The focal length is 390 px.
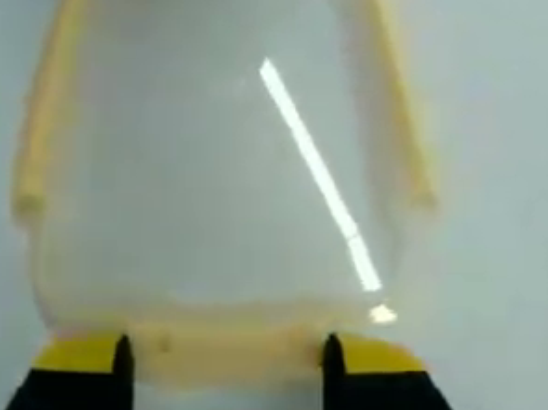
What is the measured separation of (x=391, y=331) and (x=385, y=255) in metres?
0.03

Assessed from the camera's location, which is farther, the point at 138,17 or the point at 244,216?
the point at 138,17

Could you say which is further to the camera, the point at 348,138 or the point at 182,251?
the point at 348,138

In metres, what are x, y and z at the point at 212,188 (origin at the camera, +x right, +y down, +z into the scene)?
(-0.023, -0.006, 0.146)

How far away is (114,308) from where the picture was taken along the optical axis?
12.9 centimetres

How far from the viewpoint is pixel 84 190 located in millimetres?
139

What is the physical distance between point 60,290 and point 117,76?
0.308 feet

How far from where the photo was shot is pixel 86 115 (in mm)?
148

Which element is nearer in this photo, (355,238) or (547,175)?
(355,238)

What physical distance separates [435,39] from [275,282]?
0.493ft

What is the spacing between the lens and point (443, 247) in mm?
151

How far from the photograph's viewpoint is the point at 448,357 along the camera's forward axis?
0.456ft

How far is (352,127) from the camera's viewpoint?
0.16 m

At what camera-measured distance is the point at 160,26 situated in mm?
165

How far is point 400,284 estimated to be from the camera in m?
0.14

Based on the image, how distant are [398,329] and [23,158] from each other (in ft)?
0.55

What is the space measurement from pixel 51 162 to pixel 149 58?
63mm

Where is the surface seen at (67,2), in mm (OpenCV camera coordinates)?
(-106, -105, 164)

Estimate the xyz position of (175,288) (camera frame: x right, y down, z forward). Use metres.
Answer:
(-0.034, 0.030, 0.134)

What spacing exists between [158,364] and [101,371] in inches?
1.81

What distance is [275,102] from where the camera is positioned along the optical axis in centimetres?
16.0
